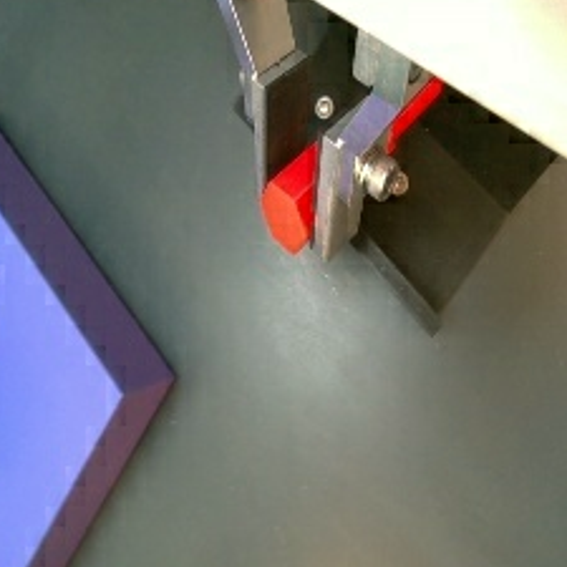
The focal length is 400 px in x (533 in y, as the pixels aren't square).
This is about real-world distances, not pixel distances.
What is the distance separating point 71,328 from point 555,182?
25.2 cm

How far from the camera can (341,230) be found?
139 mm

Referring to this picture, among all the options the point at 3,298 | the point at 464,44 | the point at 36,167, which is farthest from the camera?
the point at 36,167

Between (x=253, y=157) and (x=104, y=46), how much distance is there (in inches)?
5.10

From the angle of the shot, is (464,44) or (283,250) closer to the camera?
(464,44)

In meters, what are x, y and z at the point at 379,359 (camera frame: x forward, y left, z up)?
(0.214, -0.052, -0.031)

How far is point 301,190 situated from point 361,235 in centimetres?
4.0

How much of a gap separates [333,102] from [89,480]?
209mm

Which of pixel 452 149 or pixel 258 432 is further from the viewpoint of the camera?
pixel 258 432

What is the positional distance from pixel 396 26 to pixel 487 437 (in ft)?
0.579

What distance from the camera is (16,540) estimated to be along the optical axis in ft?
0.707

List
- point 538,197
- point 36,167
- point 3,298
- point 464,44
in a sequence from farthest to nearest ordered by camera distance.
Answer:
point 36,167 → point 3,298 → point 538,197 → point 464,44

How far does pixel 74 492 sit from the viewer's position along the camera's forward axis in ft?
0.694

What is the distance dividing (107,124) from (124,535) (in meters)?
0.208

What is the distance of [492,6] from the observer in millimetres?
62

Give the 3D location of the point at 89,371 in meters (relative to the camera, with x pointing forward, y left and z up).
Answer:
(0.203, 0.101, -0.035)

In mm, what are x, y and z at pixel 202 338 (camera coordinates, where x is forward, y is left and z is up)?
(245, 50, -26)

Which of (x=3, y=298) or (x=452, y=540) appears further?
(x=3, y=298)

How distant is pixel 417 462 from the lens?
0.680ft

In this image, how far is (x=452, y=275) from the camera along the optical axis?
0.198 m

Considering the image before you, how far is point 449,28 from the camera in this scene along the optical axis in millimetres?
67

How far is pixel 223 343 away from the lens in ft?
0.790

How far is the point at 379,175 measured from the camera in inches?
4.53
